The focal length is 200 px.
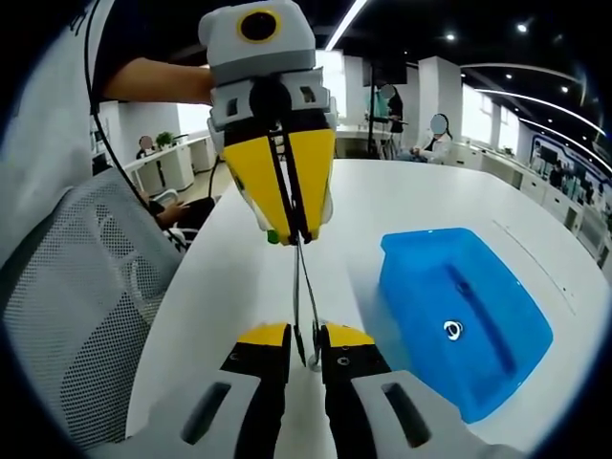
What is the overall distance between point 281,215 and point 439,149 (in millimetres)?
2339

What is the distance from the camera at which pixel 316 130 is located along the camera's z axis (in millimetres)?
87

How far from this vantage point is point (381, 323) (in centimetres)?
15.4

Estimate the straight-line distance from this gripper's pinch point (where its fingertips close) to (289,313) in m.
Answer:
0.048

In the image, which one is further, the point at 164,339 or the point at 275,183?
the point at 164,339

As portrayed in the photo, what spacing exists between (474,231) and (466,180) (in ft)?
1.354

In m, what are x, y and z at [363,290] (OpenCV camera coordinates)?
(0.055, 0.055, 0.187)

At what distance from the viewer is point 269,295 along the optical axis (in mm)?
187

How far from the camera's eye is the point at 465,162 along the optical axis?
7.709 ft

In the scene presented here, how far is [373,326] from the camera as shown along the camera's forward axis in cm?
15.2

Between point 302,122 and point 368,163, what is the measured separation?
60.0cm

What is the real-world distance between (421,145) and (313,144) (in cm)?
254.8

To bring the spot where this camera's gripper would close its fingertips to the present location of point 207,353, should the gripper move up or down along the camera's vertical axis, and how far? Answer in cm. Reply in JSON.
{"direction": "down", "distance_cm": 3.6}

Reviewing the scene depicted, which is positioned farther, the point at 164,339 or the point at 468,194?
the point at 468,194

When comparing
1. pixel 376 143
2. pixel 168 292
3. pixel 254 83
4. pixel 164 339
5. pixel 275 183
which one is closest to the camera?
pixel 275 183

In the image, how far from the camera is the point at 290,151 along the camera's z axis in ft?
0.281

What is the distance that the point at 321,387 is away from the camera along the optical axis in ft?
0.363

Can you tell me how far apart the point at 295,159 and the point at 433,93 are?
4445mm

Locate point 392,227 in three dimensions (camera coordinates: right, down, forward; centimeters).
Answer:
(12.7, -1.0, 28.3)

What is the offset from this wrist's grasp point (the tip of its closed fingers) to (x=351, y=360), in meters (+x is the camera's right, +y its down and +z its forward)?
(0.014, -0.009, -0.054)

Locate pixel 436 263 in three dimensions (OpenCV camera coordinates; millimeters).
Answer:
(146, 33, 194)

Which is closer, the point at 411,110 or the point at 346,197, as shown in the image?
the point at 346,197

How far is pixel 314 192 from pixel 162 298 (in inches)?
9.52

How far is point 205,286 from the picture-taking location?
0.194m

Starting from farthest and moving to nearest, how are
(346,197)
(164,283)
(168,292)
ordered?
(346,197) > (164,283) > (168,292)

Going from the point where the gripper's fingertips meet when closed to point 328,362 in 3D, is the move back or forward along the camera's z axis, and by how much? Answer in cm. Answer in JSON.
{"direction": "back", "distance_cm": 5.4}

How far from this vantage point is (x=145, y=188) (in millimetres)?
2698
